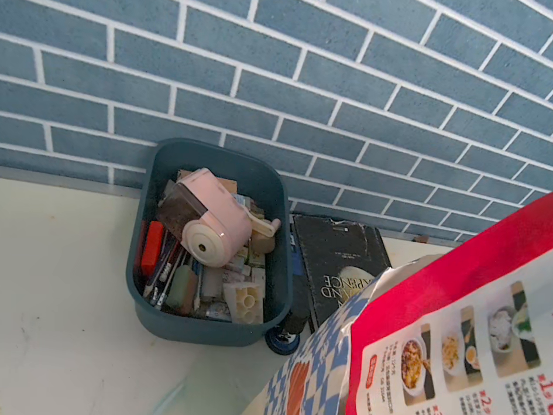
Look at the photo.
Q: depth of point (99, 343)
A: 405 mm or so.
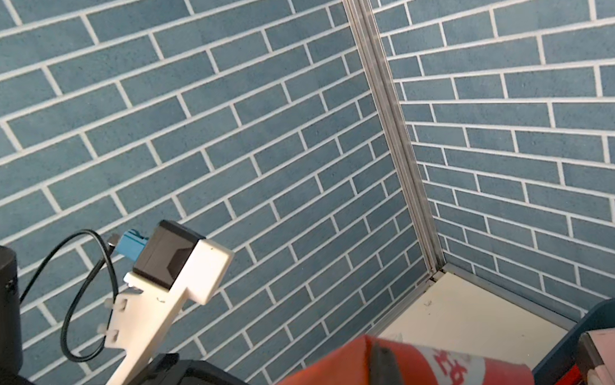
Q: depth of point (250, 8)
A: 572 mm or so.
